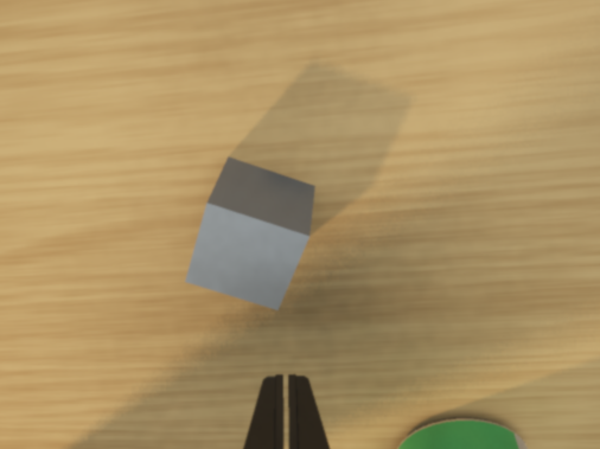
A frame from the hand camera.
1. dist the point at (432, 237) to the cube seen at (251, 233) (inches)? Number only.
2.9
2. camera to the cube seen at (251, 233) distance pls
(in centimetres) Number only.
15.6
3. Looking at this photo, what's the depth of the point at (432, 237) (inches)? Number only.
7.5
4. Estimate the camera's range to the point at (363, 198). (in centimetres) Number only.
18.4
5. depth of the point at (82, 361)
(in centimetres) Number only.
24.4
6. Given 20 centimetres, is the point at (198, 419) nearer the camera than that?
no
